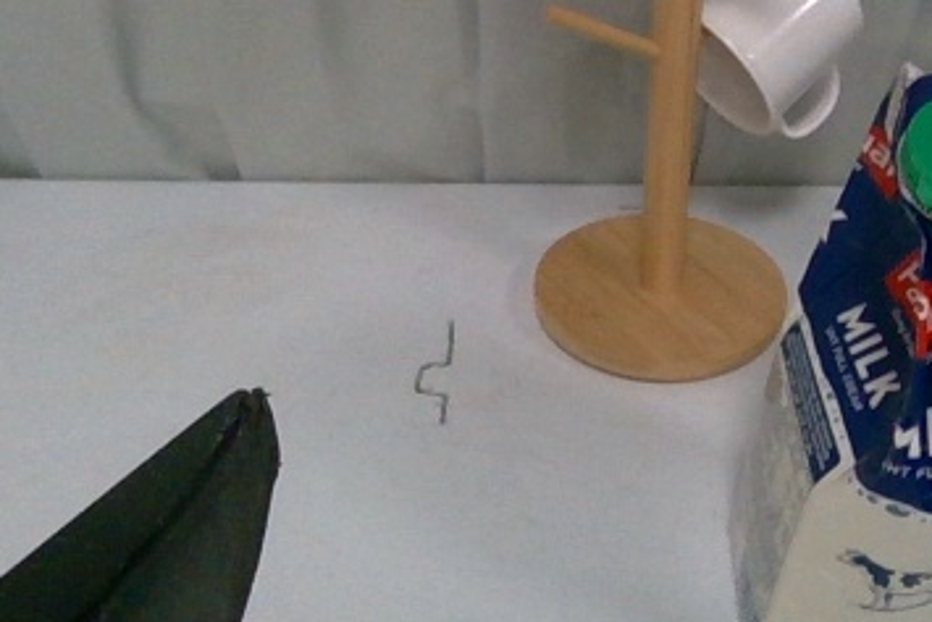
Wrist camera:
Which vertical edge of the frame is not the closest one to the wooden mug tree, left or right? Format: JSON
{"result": "left"}
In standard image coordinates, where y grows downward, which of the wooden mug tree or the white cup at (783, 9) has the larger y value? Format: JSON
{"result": "the wooden mug tree"}
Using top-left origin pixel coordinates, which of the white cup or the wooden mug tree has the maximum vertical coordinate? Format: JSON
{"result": "the wooden mug tree"}
